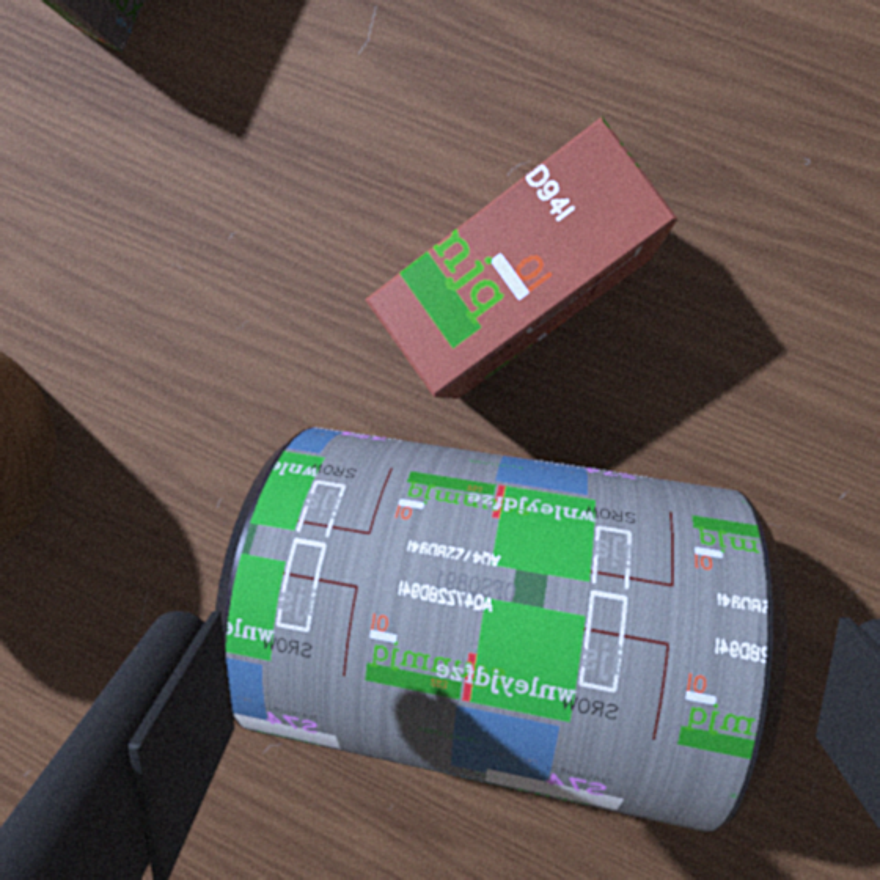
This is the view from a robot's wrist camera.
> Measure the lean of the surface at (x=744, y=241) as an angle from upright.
approx. 90°
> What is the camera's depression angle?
approx. 81°
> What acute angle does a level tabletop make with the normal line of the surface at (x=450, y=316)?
approx. 90°
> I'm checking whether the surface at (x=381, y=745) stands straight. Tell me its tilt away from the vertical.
approx. 50°
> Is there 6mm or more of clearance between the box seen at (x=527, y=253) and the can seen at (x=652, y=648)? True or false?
true
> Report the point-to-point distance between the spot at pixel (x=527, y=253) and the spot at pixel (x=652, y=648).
approx. 86mm
